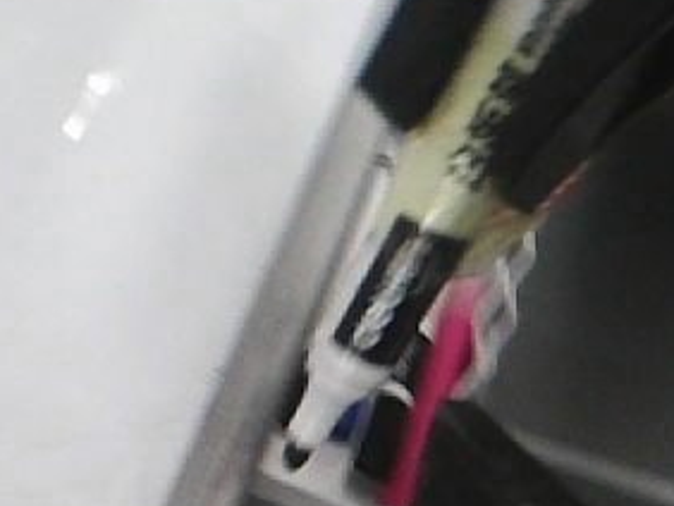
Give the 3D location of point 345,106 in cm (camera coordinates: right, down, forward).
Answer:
(0.3, -4.6, 36.9)

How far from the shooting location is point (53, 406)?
0.291 m

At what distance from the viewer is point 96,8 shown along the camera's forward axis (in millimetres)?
319

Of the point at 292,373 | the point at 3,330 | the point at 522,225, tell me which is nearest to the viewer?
the point at 522,225

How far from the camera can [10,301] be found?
0.946ft

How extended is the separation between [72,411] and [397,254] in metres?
0.141

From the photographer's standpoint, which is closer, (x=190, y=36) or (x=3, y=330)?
(x=3, y=330)

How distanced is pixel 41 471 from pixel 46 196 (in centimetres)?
6.9

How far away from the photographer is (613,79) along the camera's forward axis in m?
0.164

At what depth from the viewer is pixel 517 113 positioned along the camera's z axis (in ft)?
0.544

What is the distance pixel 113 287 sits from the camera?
30.7 cm

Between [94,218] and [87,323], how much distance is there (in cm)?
2.8

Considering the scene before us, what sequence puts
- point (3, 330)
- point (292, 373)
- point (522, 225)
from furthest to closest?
point (292, 373), point (3, 330), point (522, 225)

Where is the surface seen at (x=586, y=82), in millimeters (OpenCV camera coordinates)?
(33, -23, 162)

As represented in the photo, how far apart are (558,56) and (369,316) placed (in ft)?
0.167

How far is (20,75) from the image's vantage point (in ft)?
0.985

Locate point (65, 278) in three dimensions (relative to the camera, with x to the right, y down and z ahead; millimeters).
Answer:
(-69, 7, 299)

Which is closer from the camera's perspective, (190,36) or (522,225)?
(522,225)

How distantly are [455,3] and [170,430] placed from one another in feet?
0.571

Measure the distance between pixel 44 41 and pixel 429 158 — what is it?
0.166m

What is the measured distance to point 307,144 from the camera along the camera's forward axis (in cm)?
35.8

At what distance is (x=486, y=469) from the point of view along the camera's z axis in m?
0.113
